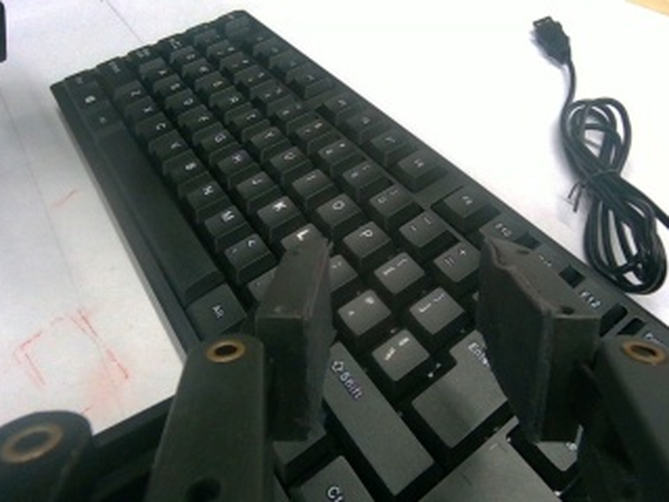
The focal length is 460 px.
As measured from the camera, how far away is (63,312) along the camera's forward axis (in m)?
0.188

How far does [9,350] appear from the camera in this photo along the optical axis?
0.588ft

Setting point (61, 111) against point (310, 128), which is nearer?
point (310, 128)

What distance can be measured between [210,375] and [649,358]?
0.064 metres

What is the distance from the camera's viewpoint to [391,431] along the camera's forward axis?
0.126 metres

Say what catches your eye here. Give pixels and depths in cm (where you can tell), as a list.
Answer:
- cable coil (601, 189)
- keys (268, 157): 20.7 cm

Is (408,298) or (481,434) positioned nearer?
(481,434)

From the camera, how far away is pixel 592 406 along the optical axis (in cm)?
6.7

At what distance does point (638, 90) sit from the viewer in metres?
0.244

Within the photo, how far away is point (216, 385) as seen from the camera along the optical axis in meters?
0.064

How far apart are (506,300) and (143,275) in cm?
15.8

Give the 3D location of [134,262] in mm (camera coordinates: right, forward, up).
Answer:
(-85, 200, -5)

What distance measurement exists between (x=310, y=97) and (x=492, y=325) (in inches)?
6.88

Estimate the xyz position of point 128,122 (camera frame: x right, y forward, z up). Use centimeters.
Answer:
(-10.5, 23.8, 6.6)

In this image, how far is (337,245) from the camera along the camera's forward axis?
0.568 ft

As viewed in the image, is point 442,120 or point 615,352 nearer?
point 615,352

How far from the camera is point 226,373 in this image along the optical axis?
0.066 meters

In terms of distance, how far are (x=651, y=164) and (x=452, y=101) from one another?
0.346ft
